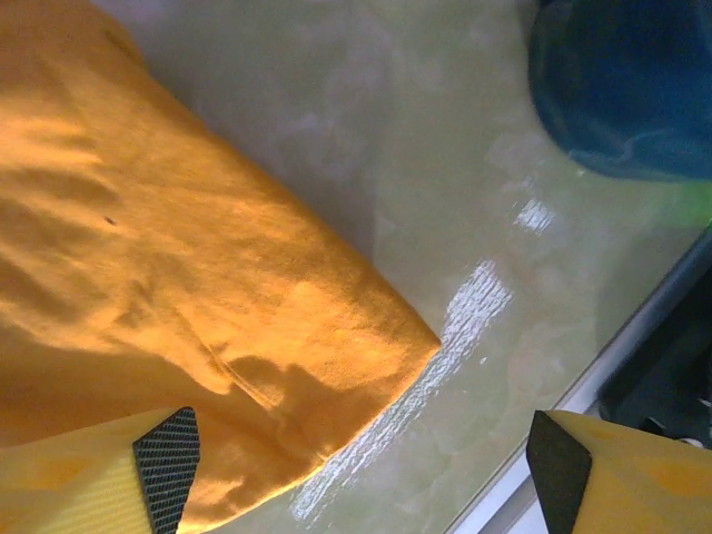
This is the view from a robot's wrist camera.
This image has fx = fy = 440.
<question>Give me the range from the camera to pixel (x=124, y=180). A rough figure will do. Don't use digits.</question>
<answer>twelve centimetres</answer>
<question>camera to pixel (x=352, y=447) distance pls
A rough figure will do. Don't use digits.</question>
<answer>seventeen centimetres</answer>
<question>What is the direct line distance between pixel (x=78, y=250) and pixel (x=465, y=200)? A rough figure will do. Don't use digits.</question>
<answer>thirteen centimetres</answer>
